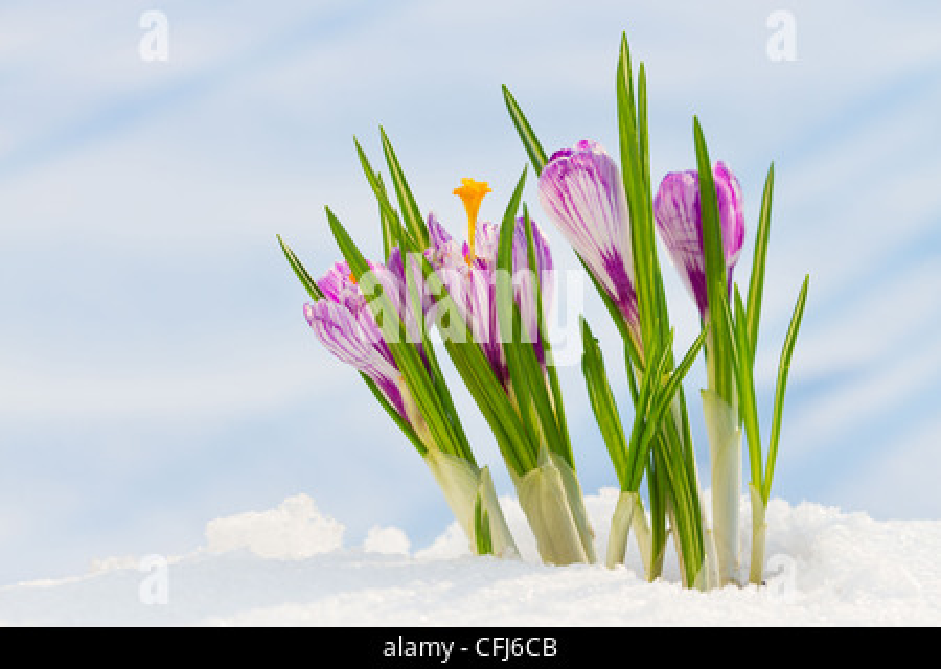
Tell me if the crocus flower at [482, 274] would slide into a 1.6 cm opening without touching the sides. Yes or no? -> no
